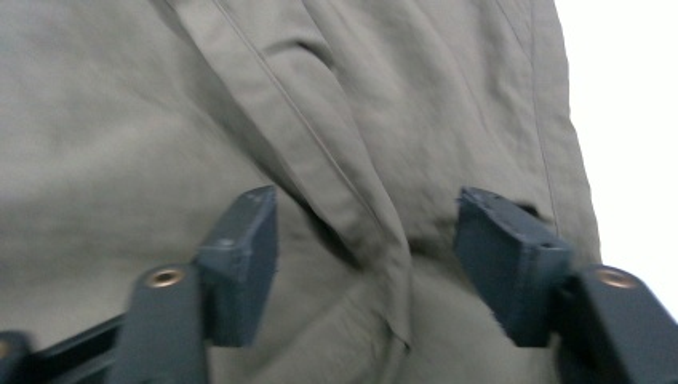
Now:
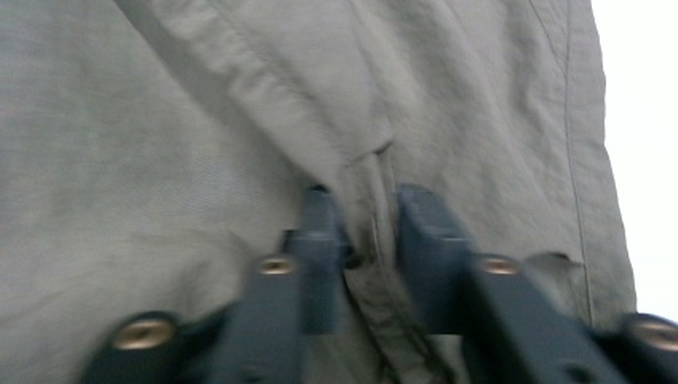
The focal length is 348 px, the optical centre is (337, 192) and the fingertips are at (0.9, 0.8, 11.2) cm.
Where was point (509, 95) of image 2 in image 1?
[483, 83]
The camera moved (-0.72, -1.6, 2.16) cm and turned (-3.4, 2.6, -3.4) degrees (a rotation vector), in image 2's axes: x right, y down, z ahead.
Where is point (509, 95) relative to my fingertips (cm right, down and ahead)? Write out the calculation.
Match in image 1: (483, 83)
Lens distortion: small
Without the rotation = (483, 83) rotated by (3.4, -2.6, 3.4) degrees = (474, 71)
Shift in x = 474 - 509 = -35 px
Pixels from centre = 474 - 337 = 137 px
Depth = (focal length × move right - pixels from centre × move ahead) / shift = (348 × (-0.72) - 137 × 2.16) / (-35) = (-250.56 - 295.92) / (-35) = -546.48 / (-35) = 15.6 cm
Right of the camera = (x - centre x) × depth / focal length = (509 - 337) × 15.6 / 348 = 7.7 cm
Down from the camera = (y - centre y) × depth / focal length = (95 - 192) × 15.6 / 348 = -4.3 cm
From the fingertips = (right, down, depth) - fingertips = (7.7, -4.3, 15.6) - (0.9, 0.8, 11.2) = (6.8, -5.1, 4.4) cm
Would the fingertips close on that exact spot? no
